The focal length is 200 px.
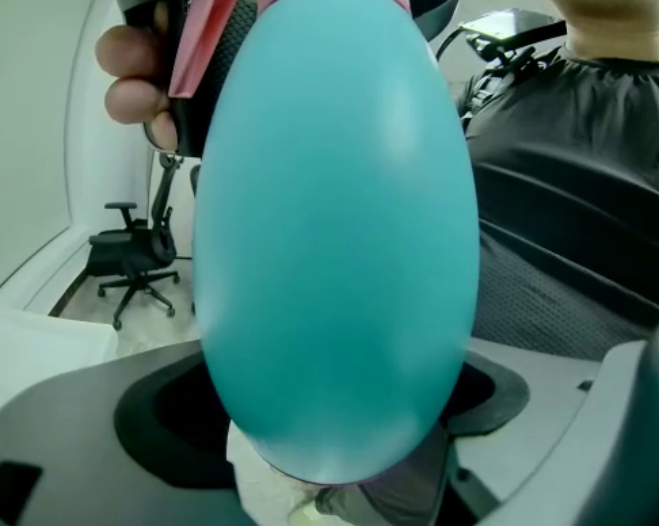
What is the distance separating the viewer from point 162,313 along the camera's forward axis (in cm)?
130.1

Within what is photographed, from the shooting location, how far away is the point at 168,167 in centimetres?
92.1

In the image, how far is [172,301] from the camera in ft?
4.669

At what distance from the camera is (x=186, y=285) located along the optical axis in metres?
1.613

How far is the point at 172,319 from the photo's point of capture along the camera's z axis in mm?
1309

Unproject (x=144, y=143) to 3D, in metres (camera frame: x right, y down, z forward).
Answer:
(-2.158, -1.318, 1.612)

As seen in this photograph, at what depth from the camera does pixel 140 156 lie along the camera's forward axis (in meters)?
1.659

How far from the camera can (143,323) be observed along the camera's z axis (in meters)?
1.175

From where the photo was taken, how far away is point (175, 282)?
158.3 centimetres

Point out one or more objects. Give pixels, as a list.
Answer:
- teal egg-shaped spray bottle (338,240)
